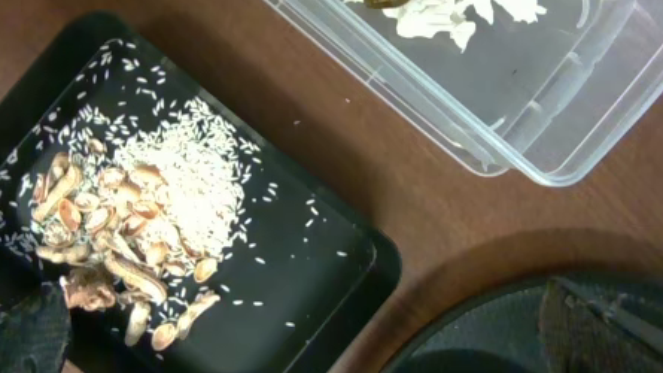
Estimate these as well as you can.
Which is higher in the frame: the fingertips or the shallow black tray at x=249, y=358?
The fingertips.
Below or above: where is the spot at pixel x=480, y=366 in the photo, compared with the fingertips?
Below.
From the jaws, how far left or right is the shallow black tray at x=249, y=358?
Left by 4.2 centimeters.
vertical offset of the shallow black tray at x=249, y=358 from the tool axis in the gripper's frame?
Down by 22.1 centimeters.
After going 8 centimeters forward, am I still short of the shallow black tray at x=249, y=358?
Yes.
